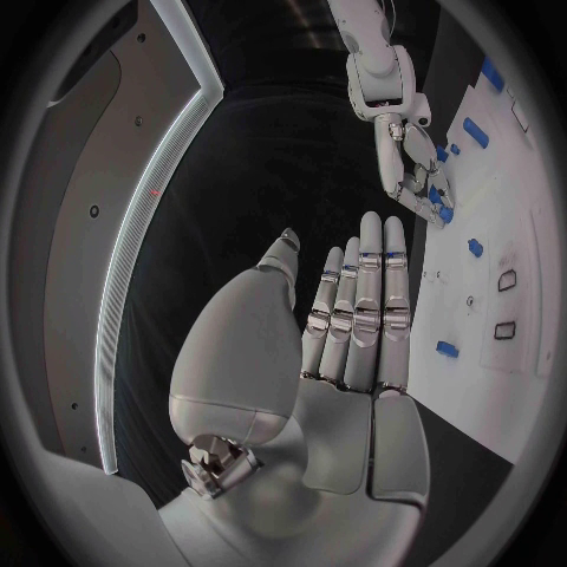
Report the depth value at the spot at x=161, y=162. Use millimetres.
approximately 918 mm
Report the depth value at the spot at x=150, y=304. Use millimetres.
approximately 814 mm
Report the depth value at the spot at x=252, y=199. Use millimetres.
approximately 738 mm
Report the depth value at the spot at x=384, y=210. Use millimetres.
approximately 581 mm
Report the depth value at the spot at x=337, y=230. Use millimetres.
approximately 622 mm
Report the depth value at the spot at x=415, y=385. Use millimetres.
approximately 171 mm
